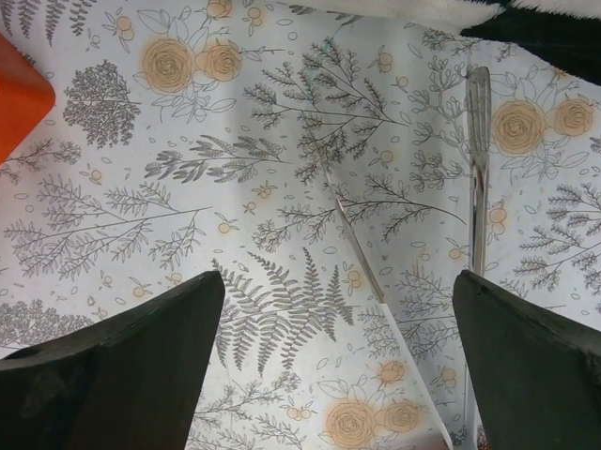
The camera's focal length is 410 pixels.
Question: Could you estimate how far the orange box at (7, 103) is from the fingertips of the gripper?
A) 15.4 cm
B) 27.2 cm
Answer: B

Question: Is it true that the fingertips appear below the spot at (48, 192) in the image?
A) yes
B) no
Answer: A

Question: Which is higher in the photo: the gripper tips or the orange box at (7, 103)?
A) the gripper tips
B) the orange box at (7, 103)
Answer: B

